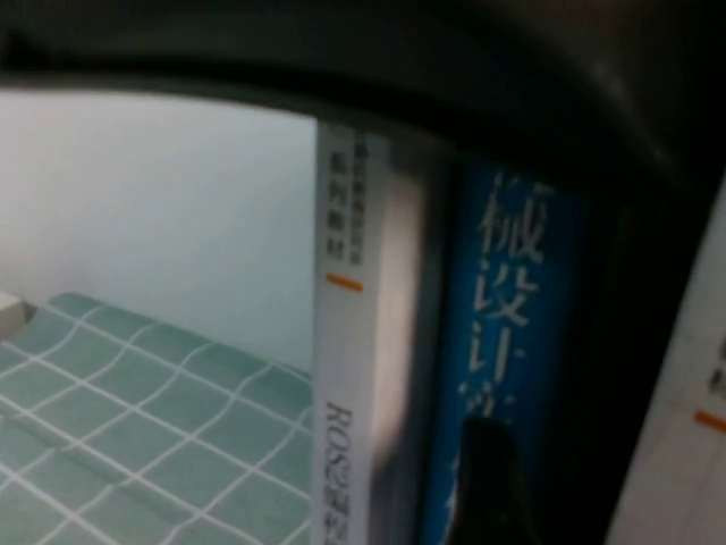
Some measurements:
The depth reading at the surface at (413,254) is 4.4 in.
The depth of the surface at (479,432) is 4.2 in.
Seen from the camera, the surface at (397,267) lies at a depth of 4.3 in.
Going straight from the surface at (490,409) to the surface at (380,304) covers 1.0 in.
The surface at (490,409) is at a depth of 4.6 in.
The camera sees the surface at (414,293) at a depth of 4.5 in.
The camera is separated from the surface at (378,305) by 4.4 in.
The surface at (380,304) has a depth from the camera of 4.4 in.
